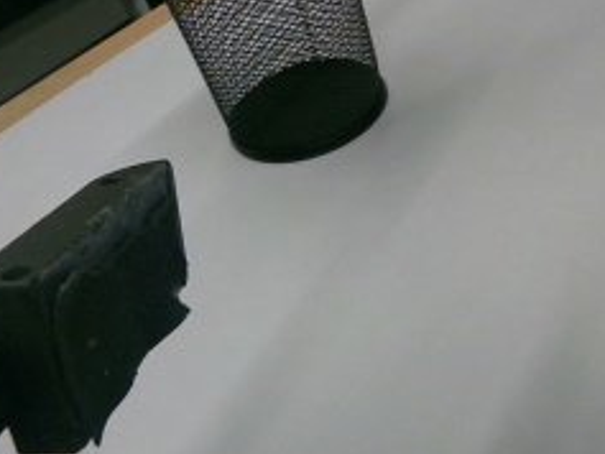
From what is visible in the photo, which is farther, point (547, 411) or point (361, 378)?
point (361, 378)

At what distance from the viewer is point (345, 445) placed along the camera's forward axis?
155 millimetres

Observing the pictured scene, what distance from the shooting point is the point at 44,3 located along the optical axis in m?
1.64

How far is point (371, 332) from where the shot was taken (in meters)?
0.18

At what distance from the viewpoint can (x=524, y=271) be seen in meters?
0.17

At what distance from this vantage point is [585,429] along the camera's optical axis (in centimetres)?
13.5

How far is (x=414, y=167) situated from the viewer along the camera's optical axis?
0.23m

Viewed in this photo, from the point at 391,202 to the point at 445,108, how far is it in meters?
0.07

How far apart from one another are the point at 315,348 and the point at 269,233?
63mm

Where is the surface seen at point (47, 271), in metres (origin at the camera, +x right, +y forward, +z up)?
(-0.029, 0.068, -0.005)

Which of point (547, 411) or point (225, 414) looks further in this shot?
point (225, 414)

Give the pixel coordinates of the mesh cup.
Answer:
(279, 34)

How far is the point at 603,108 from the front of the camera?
8.58 inches

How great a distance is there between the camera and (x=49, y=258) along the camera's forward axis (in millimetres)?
70

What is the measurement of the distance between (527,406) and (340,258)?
85mm

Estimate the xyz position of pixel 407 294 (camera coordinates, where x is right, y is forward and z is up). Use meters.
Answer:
(0.035, 0.184, -0.023)

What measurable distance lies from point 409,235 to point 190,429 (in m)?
0.10

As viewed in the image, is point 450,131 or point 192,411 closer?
point 192,411
